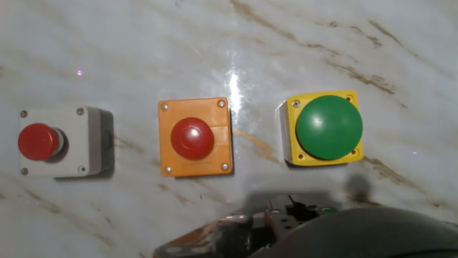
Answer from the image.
> I need the width of the green cap at x=330, y=122. I need it in millimeters. Return JSON.
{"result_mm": 61}
> What's the red cap at x=193, y=138's width (millimeters)? Return JSON.
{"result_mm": 40}
> From this photo, how wide is the orange box at x=209, y=110 (millimeters)? Return JSON.
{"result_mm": 72}
> Say which is nearer to the lens: the green cap at x=330, y=122 or the marble-patterned sheet at x=115, y=54. Return JSON.
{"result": "green cap"}
> Estimate how far from the lens the orange box at x=209, y=110 is. I need it in millimeters. Return JSON.
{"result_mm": 330}
